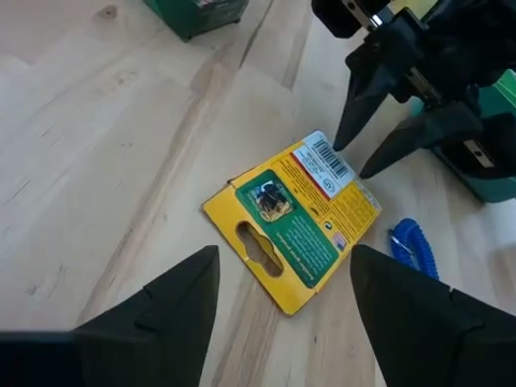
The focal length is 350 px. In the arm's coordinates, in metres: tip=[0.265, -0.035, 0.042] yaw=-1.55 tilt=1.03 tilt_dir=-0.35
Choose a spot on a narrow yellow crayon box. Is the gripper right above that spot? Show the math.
Narrow yellow crayon box: at (302, 203)
Going straight down, the gripper lands at: (213, 302)
Gap right in the picture ≈ 0.047 m
Gap up in the picture ≈ 0.060 m
Picture right, in the arm's axes = (cos(yaw), sin(yaw)) = (cos(-1.55), sin(-1.55)) = (0.021, -1.000)
Picture up, in the arm's axes = (-sin(yaw), cos(yaw)) = (1.000, 0.021)
Move = gap right × picture right + gap up × picture up = 0.047 × (0.021, -1.000) + 0.060 × (1.000, 0.021) = (0.061, -0.046) m
Target = tip + move = (0.265, -0.035) + (0.061, -0.046) = (0.326, -0.081) m
Distance to move = √(0.061² + (-0.046)²) = 0.076 m
Lined up (within 0.02 m)? 0.076 ≥ 0.02, so no
